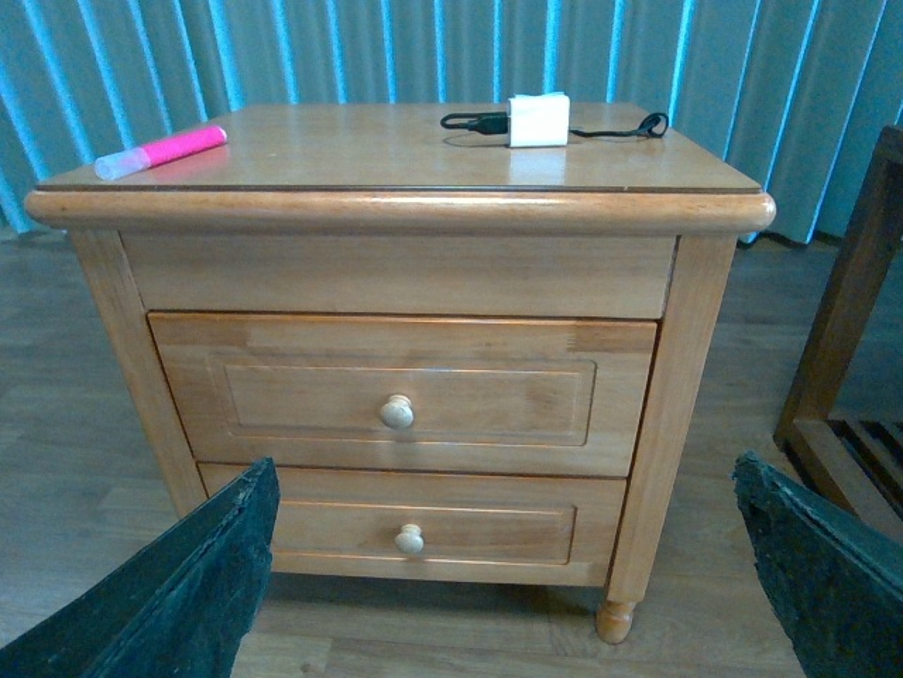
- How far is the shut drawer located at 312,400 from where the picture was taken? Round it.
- 44cm or so.
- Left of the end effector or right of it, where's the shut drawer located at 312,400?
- Left, judging by the image.
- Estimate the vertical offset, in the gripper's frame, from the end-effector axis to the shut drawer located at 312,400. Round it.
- Shift 19cm down.
